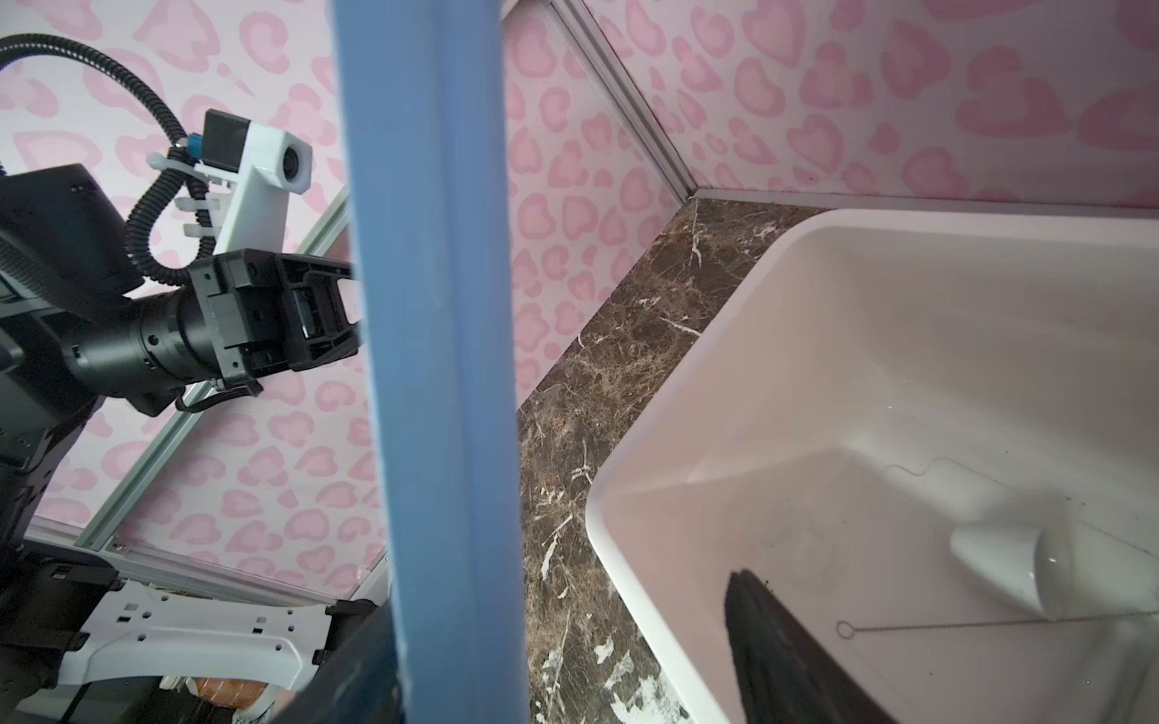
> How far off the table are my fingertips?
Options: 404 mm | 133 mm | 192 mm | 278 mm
278 mm
